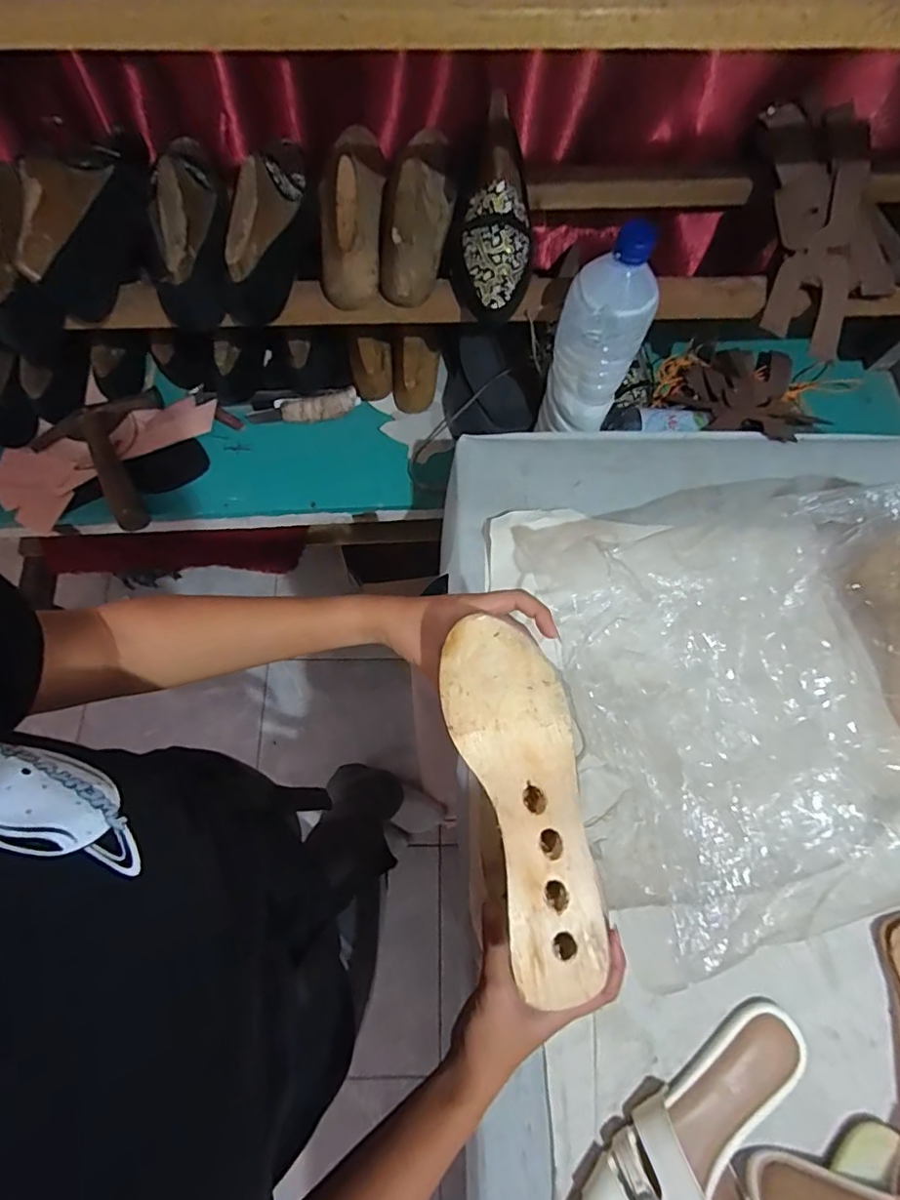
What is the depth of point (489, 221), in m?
0.53
